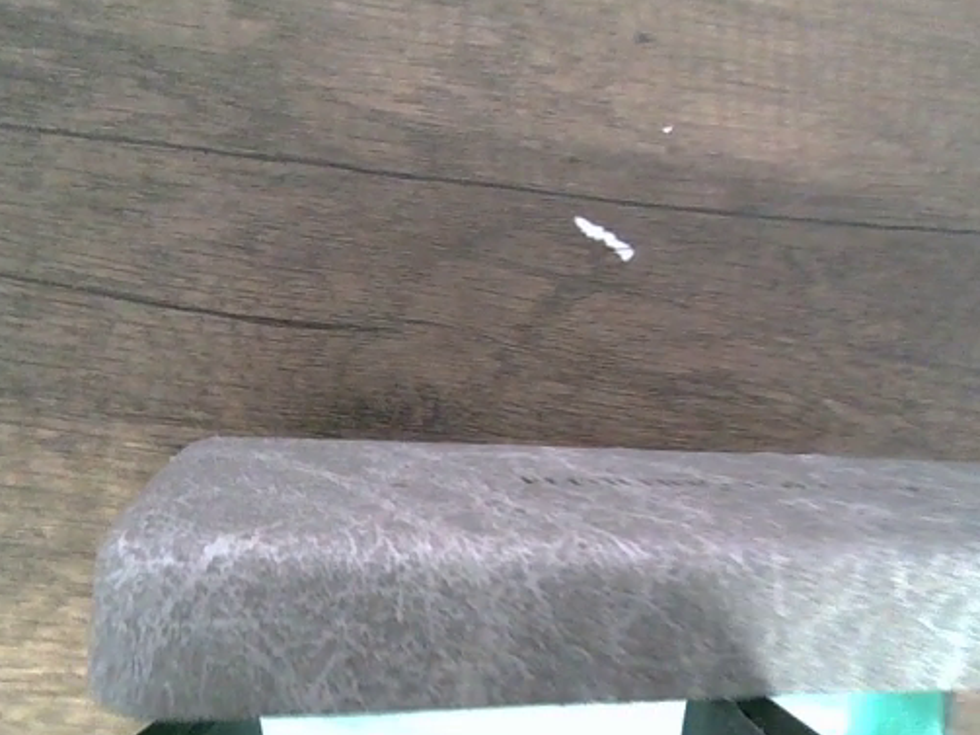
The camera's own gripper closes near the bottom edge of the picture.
To center the small white fleck seen at (599, 232) on the tool axis, the gripper moves 1.1 inches right and 1.7 inches up.
Measured along the approach axis, the fingertips are short of the small white fleck seen at (599, 232) by 3.8 inches.
